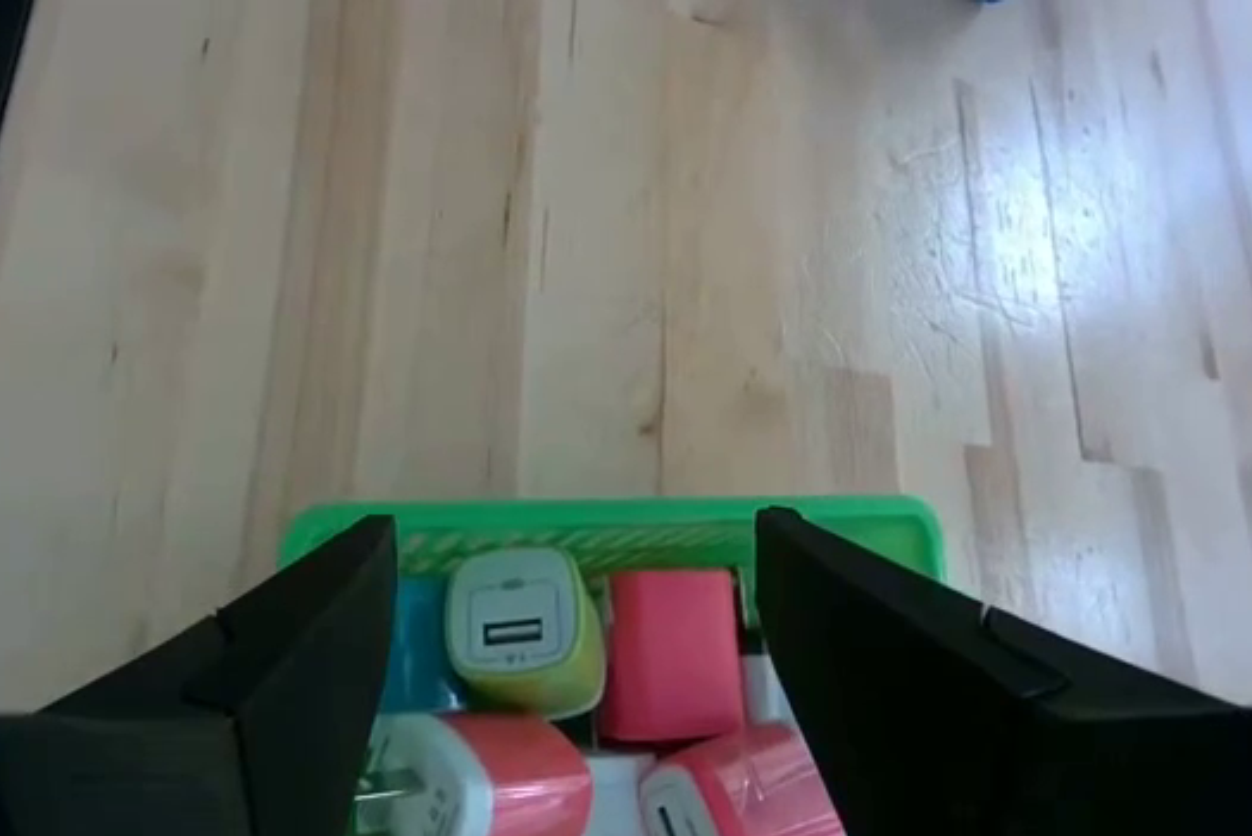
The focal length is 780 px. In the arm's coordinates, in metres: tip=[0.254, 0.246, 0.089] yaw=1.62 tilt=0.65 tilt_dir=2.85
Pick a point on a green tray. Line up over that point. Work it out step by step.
Green tray: at (593, 515)
Going straight down, the gripper lands at: (504, 575)
Gap right in the picture ≈ 0.018 m
Gap up in the picture ≈ 0.012 m
Picture right, in the arm's axes = (cos(yaw), sin(yaw)) = (cos(1.62), sin(1.62)) = (-0.049, 0.999)
Picture up, in the arm's axes = (-sin(yaw), cos(yaw)) = (-0.999, -0.049)
Move = gap right × picture right + gap up × picture up = 0.018 × (-0.049, 0.999) + 0.012 × (-0.999, -0.049) = (-0.013, 0.017) m
Target = tip + move = (0.254, 0.246) + (-0.013, 0.017) = (0.241, 0.263) m
Length of the move = √((-0.013)² + 0.017²) = 0.021 m
Lined up before moving (within 0.02 m)? 0.021 ≥ 0.02, so no
